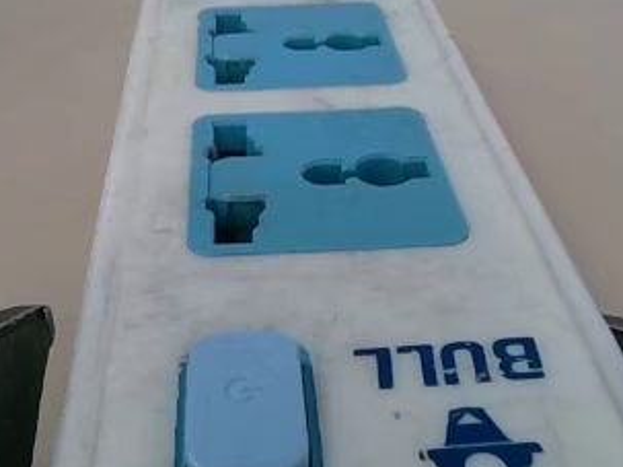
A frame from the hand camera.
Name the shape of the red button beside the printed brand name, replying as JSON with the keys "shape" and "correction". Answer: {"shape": "rounded rectangle", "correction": "The button is blue, not red."}
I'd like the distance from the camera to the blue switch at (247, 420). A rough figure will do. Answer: 0.07 m.
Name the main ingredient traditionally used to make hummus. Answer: Chickpeas
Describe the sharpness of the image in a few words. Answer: Somewhat soft and slightly blurry
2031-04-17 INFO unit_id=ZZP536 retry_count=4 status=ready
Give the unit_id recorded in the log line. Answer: ZZP536
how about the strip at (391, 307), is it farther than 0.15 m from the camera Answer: Nope.
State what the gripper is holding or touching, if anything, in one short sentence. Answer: The gripper doesn't appear to be holding anything, though its dark fingertips are at the left and right edges.
